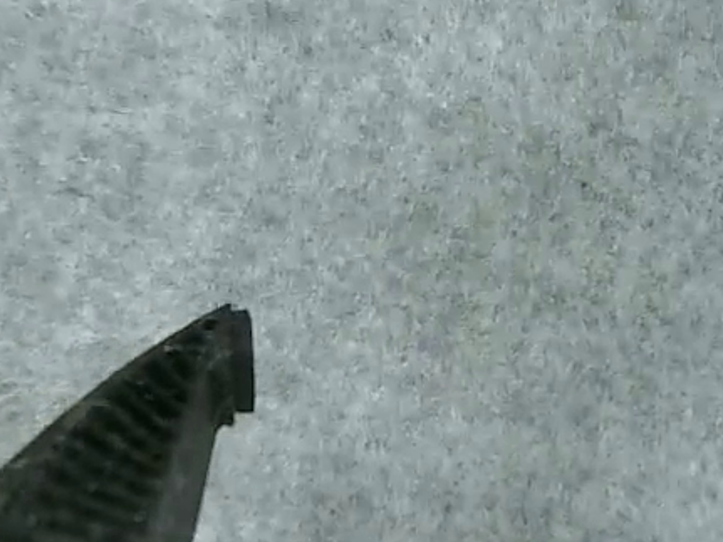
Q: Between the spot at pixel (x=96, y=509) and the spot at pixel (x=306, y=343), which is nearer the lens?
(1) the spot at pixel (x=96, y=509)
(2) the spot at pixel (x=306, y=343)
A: (1)
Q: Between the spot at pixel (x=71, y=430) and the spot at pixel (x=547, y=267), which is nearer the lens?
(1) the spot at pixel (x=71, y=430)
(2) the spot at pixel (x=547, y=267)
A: (1)
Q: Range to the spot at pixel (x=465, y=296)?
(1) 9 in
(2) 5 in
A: (1)
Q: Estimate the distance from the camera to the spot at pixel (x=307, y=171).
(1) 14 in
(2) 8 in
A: (2)
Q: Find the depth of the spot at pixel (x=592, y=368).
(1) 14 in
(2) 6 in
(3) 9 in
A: (3)
